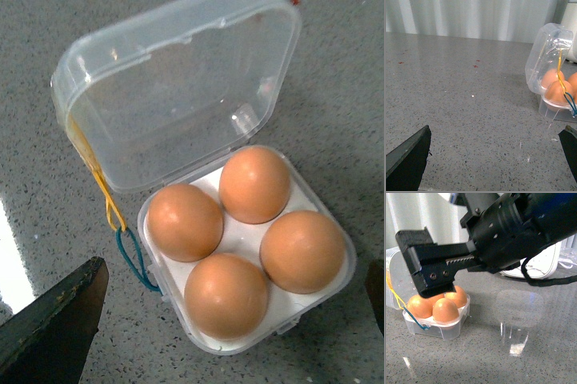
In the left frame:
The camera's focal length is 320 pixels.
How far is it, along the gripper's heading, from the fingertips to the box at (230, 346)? Around 2.0 cm.
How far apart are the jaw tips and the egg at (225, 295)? Around 4.9 cm.
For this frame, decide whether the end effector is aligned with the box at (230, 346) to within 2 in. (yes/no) No.
